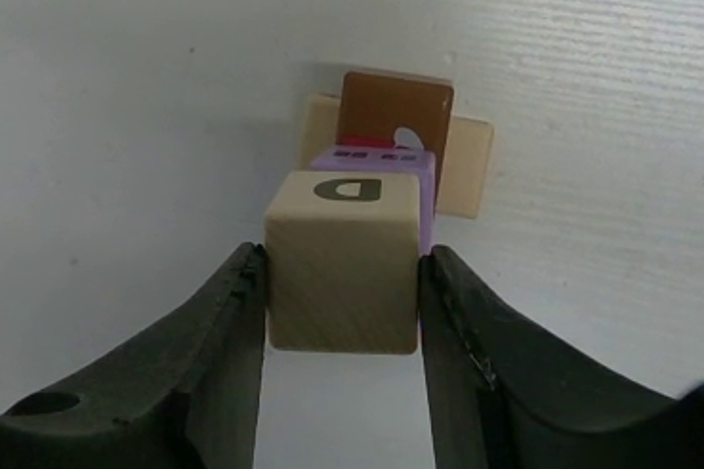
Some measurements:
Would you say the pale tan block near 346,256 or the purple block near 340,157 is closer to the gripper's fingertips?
The pale tan block
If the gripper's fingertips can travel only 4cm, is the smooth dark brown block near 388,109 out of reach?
Yes
